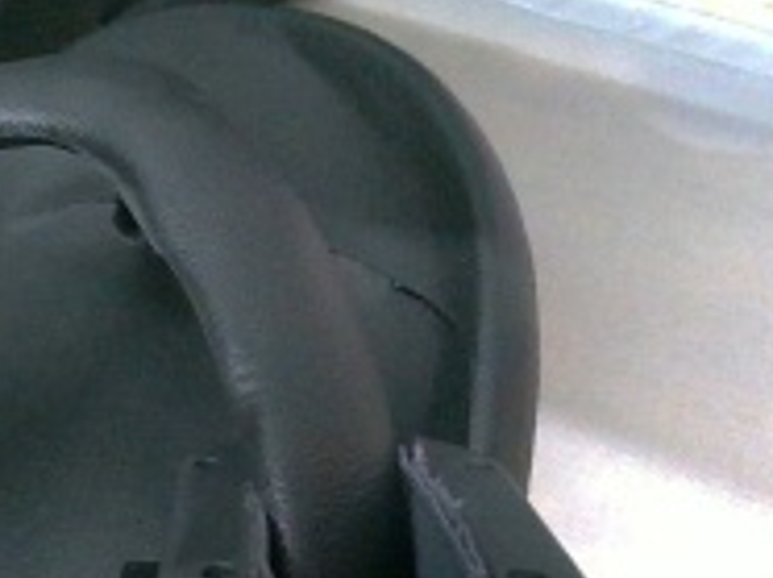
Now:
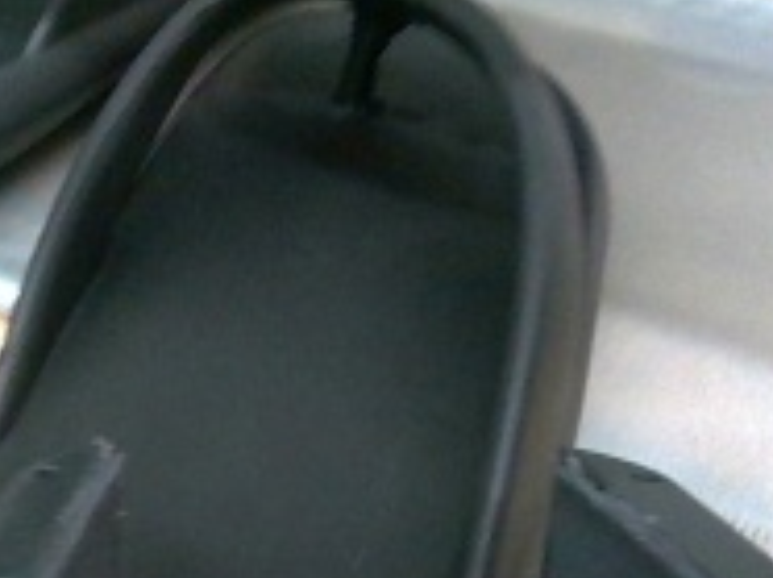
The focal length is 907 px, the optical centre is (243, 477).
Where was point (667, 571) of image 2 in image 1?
on the gripper
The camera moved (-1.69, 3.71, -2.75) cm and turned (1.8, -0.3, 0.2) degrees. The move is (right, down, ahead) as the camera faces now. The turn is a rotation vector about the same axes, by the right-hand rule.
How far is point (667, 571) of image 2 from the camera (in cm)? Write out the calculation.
Same point in image 1: it moves with the camera, so can't triangulate
Estimated depth: about 7.6 cm
